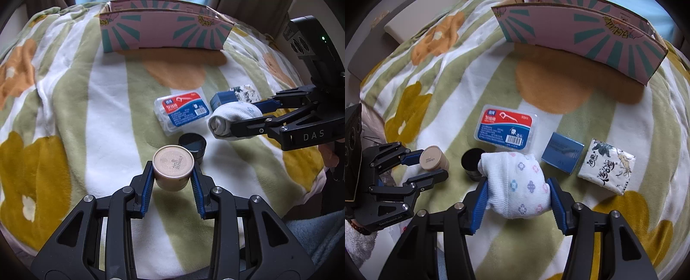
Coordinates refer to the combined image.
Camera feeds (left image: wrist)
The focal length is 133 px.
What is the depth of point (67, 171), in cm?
11.5
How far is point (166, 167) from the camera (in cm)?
10.2
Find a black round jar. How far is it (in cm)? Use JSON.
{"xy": [193, 146], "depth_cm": 15.3}
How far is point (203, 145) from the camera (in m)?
0.155
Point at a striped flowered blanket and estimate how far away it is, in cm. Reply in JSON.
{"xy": [103, 120], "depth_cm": 16.0}
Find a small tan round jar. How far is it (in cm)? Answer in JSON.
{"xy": [172, 166], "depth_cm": 10.3}
